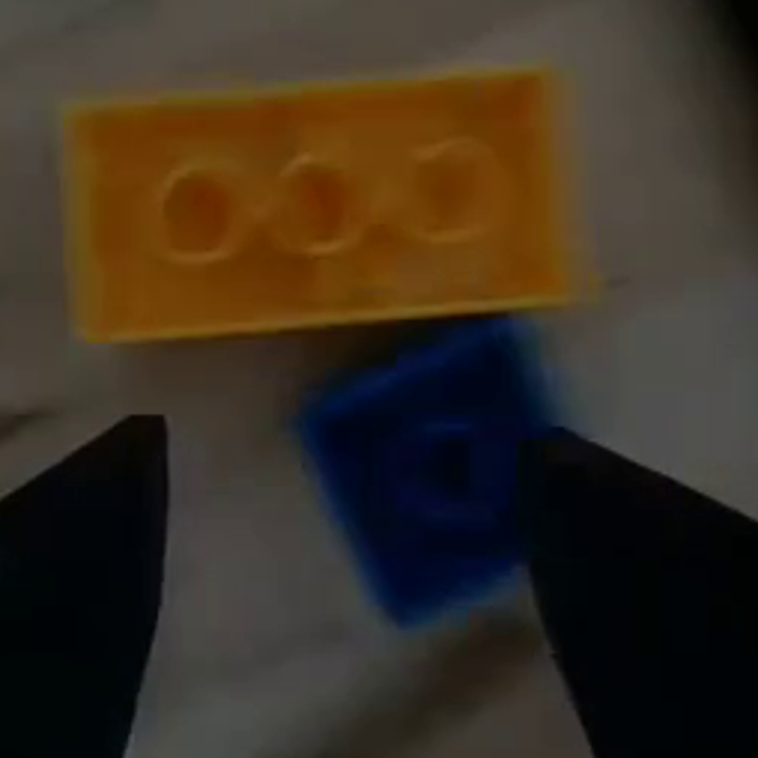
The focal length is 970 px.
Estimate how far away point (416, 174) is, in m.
0.13
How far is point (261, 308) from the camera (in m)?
0.13
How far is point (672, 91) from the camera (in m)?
0.15
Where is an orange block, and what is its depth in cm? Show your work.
Position in the image: (350, 204)
Edges: (70, 225), (558, 187)
Size in the image = sqrt((558 - 70)^2 + (225 - 187)^2) = 489 px
Actual size ≈ 6.5 cm
Depth = focal length * actual size / size in the image = 970 * 6.5 / 489 = 12.9 cm
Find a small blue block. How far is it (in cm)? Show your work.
Position in the image: (416, 431)
Edges: (397, 358), (505, 581)
Size in the image = sqrt((505 - 397)^2 + (581 - 358)^2) = 248 px
Actual size ≈ 3.6 cm
Depth = focal length * actual size / size in the image = 970 * 3.6 / 248 = 14.1 cm
